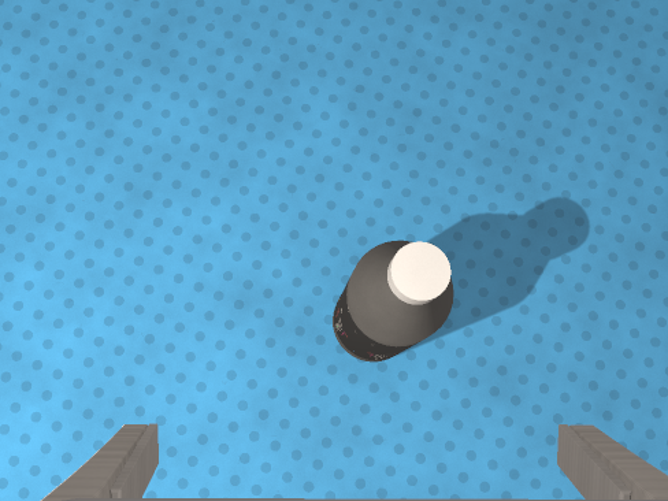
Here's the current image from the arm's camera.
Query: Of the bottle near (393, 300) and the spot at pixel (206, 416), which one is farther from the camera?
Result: the spot at pixel (206, 416)
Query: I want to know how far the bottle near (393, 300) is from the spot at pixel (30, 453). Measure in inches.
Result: 11.8 inches
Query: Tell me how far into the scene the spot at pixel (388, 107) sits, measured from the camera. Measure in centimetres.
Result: 58.9 centimetres
